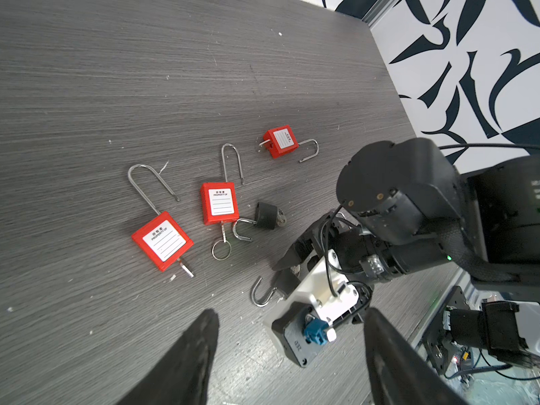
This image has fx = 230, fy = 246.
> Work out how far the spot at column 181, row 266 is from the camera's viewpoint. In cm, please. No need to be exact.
about 26 cm
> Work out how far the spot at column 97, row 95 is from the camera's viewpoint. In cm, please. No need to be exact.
about 27 cm
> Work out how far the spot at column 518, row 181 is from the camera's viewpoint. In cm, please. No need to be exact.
about 14 cm
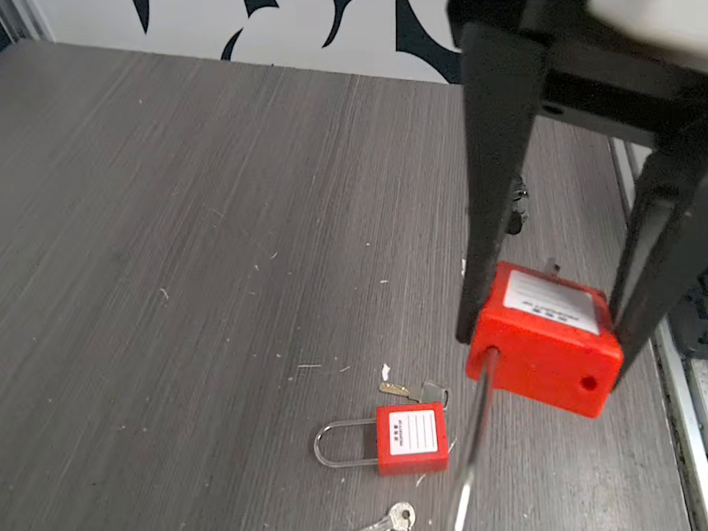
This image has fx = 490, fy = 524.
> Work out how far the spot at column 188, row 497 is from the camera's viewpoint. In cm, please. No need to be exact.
about 32 cm
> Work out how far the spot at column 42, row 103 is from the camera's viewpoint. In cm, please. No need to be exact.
about 61 cm
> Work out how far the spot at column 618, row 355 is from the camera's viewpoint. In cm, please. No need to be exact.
about 12 cm
